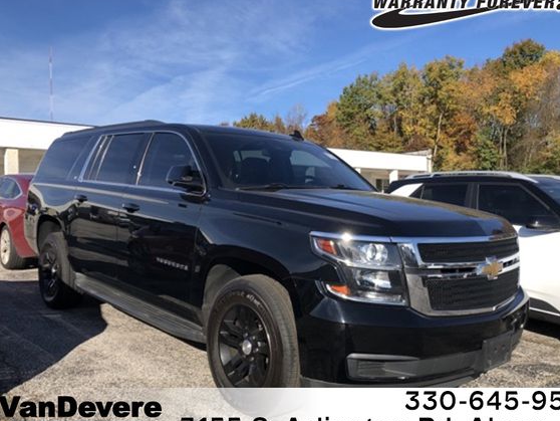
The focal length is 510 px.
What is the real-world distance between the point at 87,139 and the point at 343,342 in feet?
14.0

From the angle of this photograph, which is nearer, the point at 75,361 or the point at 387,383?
the point at 387,383

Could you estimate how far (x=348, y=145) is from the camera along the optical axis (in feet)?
200

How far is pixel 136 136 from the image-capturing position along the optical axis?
4.92m

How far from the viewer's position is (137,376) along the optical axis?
398cm

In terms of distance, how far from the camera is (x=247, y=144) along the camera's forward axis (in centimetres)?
443

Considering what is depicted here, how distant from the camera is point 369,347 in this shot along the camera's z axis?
8.92 ft

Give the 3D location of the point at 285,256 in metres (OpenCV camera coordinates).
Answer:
(0.03, 0.28, 3.04)

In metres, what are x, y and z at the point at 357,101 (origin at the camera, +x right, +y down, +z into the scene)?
(9.93, -13.83, 64.77)

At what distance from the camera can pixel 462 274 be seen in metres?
2.98

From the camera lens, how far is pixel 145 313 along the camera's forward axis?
414 centimetres

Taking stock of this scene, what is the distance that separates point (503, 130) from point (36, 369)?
5181 centimetres

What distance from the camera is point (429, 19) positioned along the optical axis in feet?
40.8

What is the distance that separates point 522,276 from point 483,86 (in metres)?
48.9

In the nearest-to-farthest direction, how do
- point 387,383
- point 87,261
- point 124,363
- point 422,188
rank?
point 387,383
point 124,363
point 87,261
point 422,188

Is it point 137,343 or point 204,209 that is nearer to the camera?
point 204,209

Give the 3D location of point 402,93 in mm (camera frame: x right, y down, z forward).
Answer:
(14896, -14093, 61372)

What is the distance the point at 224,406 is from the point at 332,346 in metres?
1.19

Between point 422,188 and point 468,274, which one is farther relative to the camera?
point 422,188

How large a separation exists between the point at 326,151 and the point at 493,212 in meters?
2.14

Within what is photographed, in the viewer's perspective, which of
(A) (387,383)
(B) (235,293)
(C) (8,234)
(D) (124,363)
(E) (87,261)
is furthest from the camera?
(C) (8,234)

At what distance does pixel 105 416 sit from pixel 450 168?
164 feet

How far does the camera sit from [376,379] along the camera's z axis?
2735 mm
